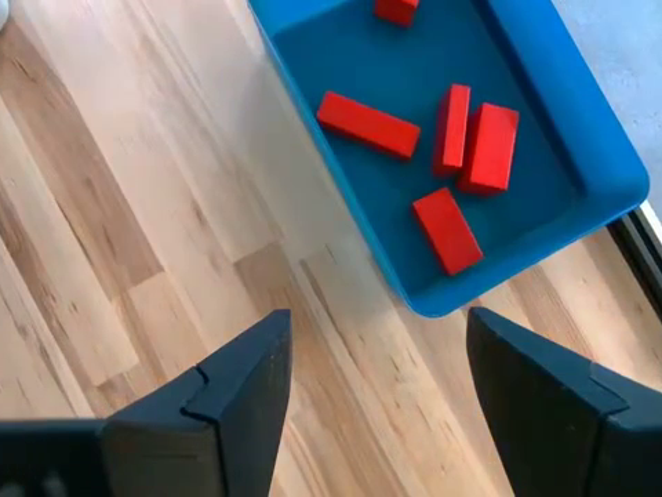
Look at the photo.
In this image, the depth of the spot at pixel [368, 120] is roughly 330 mm.
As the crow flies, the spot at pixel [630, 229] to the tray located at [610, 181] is 54 mm.
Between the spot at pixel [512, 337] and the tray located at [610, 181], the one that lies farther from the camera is the tray located at [610, 181].
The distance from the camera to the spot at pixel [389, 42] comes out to 357 mm.
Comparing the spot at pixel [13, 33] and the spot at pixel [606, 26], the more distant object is the spot at pixel [606, 26].
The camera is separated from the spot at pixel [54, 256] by 321 mm.
